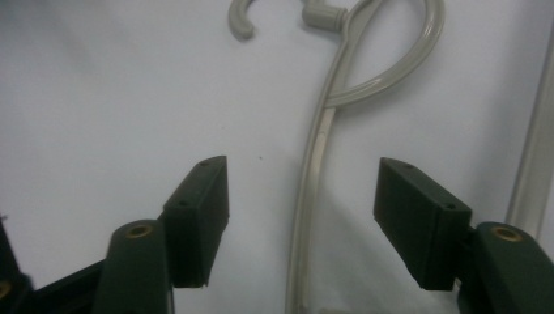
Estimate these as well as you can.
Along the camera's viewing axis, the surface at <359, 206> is 0.13 metres out.
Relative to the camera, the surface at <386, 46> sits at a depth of 0.17 metres.
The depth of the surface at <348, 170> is 0.14 metres.
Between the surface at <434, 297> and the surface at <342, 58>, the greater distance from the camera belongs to the surface at <342, 58>.
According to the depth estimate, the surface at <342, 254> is 0.13 metres from the camera.
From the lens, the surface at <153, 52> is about 0.19 metres away.
